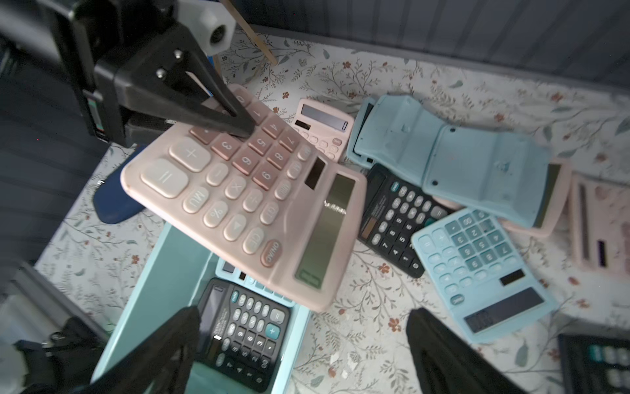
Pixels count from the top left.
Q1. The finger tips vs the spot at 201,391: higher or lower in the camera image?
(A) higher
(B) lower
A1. (A) higher

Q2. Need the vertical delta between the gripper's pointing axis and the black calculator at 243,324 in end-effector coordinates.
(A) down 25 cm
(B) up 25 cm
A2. (A) down 25 cm

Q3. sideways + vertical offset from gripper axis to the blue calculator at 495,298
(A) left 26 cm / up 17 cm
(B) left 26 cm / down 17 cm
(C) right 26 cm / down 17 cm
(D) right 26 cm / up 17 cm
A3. (C) right 26 cm / down 17 cm

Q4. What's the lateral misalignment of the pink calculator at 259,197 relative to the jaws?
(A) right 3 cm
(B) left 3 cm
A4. (B) left 3 cm

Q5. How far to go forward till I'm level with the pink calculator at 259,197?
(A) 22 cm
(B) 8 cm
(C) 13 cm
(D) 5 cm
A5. (B) 8 cm

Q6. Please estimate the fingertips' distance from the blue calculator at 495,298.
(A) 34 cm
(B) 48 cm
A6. (A) 34 cm

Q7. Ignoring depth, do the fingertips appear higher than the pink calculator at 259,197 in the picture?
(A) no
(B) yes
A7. (A) no

